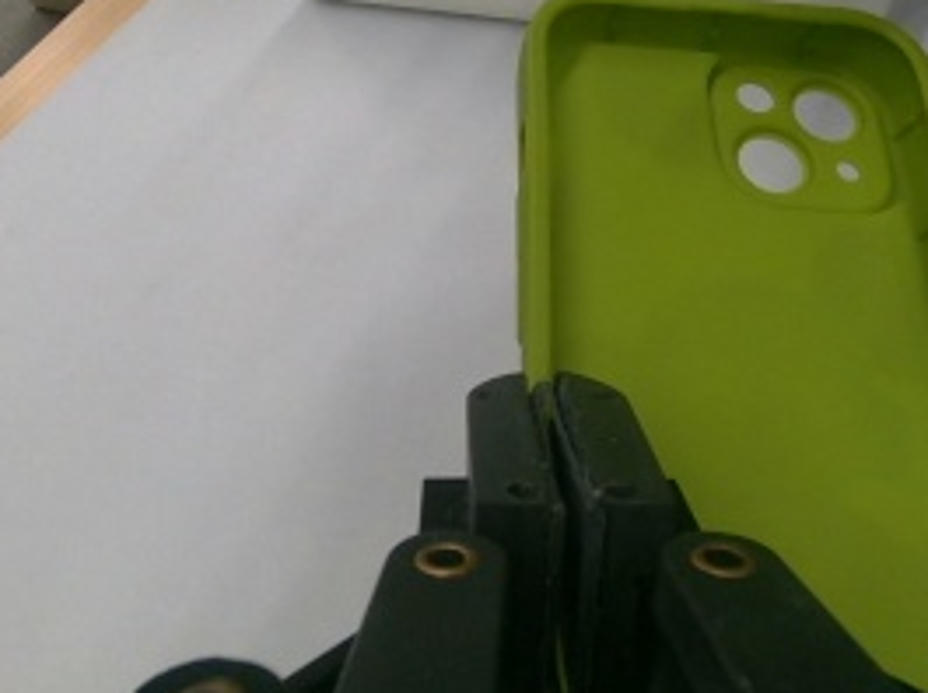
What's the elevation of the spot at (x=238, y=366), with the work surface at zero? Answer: Measured up from the work surface, the spot at (x=238, y=366) is at 0.0 cm.
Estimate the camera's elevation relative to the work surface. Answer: The lens's height over the work surface is 19.6 cm.
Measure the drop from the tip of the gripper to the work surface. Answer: The tool tip's height over the work surface is 9.5 cm.
